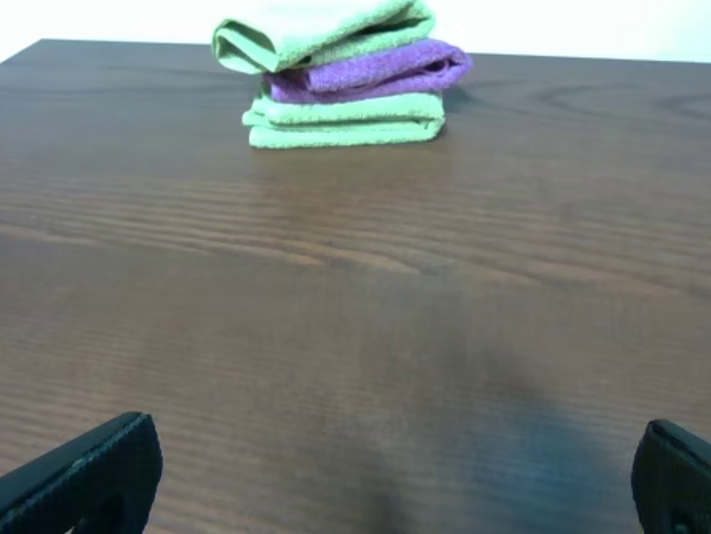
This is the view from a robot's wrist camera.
Operator: How far from the camera would you say point (88, 296) is in millimetres?
Robot: Roughly 326 mm.
Operator: Estimate the distance between the camera and point (347, 374). Answer in millimetres.
Robot: Roughly 270 mm.
Operator: I'm checking: point (432, 474) further than 140 mm from the camera?
Robot: Yes.
Operator: Depth check: is point (101, 398) in front of point (552, 43) from the camera's point of view?
Robot: Yes.
